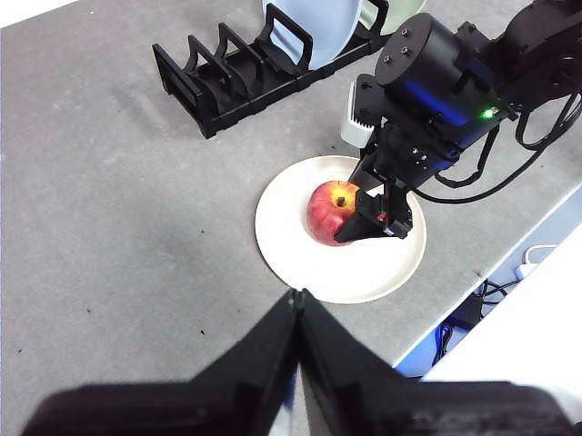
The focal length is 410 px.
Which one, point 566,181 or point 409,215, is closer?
point 409,215

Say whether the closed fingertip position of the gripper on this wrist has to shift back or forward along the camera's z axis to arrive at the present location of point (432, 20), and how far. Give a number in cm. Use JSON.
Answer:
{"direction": "forward", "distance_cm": 16.8}

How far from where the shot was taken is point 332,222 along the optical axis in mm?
452

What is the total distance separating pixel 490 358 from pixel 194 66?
1.784 feet

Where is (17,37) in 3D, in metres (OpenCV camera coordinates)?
(-0.452, -0.293, 0.666)

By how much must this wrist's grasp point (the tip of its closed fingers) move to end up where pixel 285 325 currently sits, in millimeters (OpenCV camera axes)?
(-4, -3, -20)

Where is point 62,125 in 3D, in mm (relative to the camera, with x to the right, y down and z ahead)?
(-326, -129, 575)

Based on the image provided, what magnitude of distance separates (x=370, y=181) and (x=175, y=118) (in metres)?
0.317

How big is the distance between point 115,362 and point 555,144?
63.1 cm

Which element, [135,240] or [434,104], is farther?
[135,240]

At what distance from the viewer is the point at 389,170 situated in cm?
37.9

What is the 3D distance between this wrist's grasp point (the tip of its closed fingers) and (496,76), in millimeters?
256

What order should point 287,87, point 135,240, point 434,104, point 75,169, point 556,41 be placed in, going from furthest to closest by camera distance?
point 287,87 → point 75,169 → point 135,240 → point 434,104 → point 556,41

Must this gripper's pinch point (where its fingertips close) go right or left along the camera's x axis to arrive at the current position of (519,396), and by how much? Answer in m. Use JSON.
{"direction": "right", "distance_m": 0.028}

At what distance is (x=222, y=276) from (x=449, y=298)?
25.9 centimetres

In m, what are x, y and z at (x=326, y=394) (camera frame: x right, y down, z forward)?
(0.005, 0.034, 0.080)

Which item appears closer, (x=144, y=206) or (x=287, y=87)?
(x=144, y=206)

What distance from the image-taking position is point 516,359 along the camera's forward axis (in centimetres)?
44.4

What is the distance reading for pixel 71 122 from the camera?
57.9 cm

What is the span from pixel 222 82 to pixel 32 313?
384mm

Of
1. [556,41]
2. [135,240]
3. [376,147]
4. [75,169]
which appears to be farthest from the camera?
[75,169]

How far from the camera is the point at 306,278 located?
466mm

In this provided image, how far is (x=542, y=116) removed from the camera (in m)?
0.620

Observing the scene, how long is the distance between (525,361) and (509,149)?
295mm

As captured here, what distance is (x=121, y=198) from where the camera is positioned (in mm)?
518

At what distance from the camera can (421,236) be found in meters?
0.494

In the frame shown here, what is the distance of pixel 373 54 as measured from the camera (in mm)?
683
